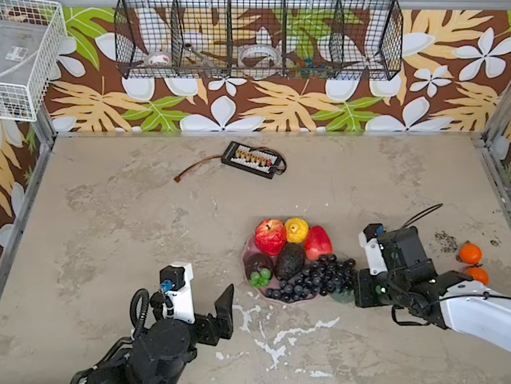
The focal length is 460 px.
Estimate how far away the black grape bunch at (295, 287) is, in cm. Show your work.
True size ≈ 9.9 cm
Edge pixels: (270, 287), (320, 287)
Size in the image = 320 - 270 = 50 px
Depth = focal length * true size / size in the image = 460 * 9.9 / 50 = 91.1 cm
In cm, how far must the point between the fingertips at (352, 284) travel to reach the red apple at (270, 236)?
18.8
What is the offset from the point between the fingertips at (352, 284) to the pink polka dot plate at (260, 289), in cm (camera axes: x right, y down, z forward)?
-18.3, 1.0, 0.1
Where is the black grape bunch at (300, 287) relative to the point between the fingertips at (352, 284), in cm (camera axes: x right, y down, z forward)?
-10.6, 0.2, -2.1
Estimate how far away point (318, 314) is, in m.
0.916
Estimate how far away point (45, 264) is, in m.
0.996
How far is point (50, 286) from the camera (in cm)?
96.4
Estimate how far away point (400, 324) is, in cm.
77.7
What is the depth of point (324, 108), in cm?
120.1
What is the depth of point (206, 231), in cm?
104.7
